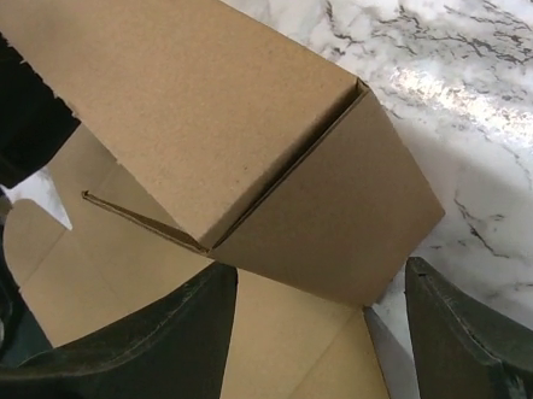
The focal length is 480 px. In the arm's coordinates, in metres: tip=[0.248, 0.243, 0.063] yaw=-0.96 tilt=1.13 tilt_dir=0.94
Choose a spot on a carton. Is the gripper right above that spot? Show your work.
Carton: at (227, 145)
Going straight down, the gripper lands at: (319, 270)
Gap right in the image ≈ 0.013 m, ignoring height (the point only appears left of the landing spot because of the viewpoint)
Gap up in the image ≈ 0.026 m
Image right, in the arm's axes = (cos(yaw), sin(yaw)) = (cos(-0.96), sin(-0.96)) = (0.574, -0.819)
Image up, in the arm's axes = (-sin(yaw), cos(yaw)) = (0.819, 0.574)
Move = gap right · image right + gap up · image up = 0.013 · (0.574, -0.819) + 0.026 · (0.819, 0.574) = (0.029, 0.004) m
New position = tip + move = (0.248, 0.243) + (0.029, 0.004) = (0.277, 0.247) m
Distance to move = √(0.029² + 0.004²) = 0.029 m
Lined up (within 0.02 m)? 0.029 ≥ 0.02, so no
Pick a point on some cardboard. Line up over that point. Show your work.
Cardboard: at (275, 159)
Going straight down, the gripper lands at: (319, 270)
Gap right in the image ≈ 0.025 m, ignoring height (the point only appears left of the landing spot because of the viewpoint)
Gap up in the image ≈ 0.022 m
Image right, in the arm's axes = (cos(yaw), sin(yaw)) = (cos(-0.96), sin(-0.96)) = (0.574, -0.819)
Image up, in the arm's axes = (-sin(yaw), cos(yaw)) = (0.819, 0.574)
Move = gap right · image right + gap up · image up = 0.025 · (0.574, -0.819) + 0.022 · (0.819, 0.574) = (0.032, -0.008) m
New position = tip + move = (0.248, 0.243) + (0.032, -0.008) = (0.280, 0.235) m
Distance to move = √(0.032² + (-0.008)²) = 0.033 m
Lined up already (within 0.02 m)? 0.033 ≥ 0.02, so no
